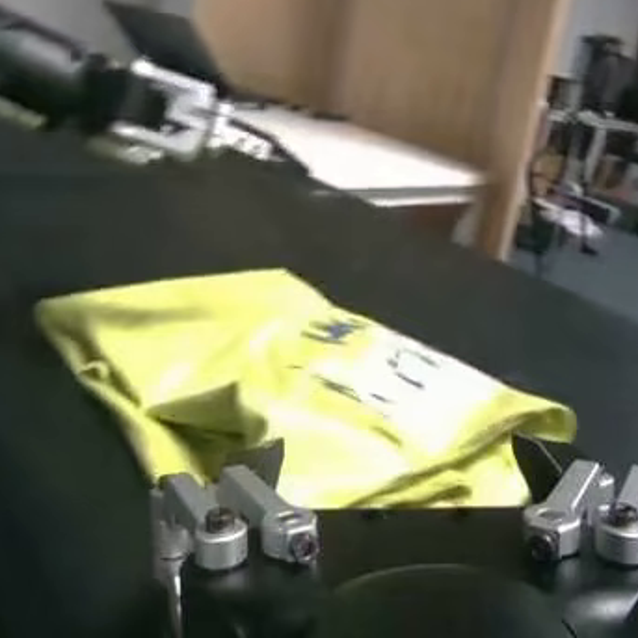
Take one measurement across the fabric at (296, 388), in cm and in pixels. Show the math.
True span: about 31.0 cm
Edge pixels: (54, 343), (569, 439)
Apparent span = sqrt((569 - 54)^2 + (439 - 343)^2) = 524 px
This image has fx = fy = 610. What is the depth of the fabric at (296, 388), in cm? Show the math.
Depth = focal length * true span / apparent span = 610 * 31.0 / 524 = 36.1 cm
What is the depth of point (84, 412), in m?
0.33
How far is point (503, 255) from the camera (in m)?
1.31
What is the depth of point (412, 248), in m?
0.73
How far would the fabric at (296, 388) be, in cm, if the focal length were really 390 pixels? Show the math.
Depth = focal length * true span / apparent span = 390 * 31.0 / 524 = 23.1 cm
